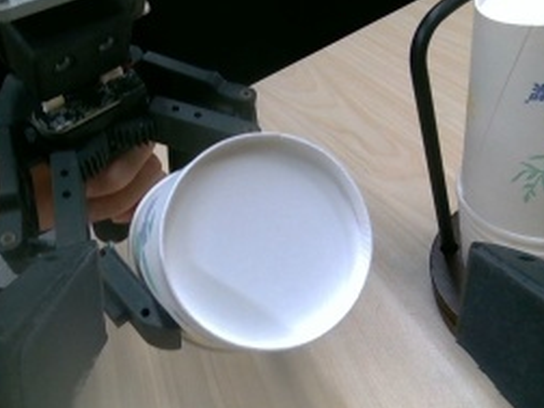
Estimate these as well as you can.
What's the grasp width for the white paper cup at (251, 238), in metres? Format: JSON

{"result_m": 0.056}

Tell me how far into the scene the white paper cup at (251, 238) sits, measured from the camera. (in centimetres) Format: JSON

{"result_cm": 11.6}

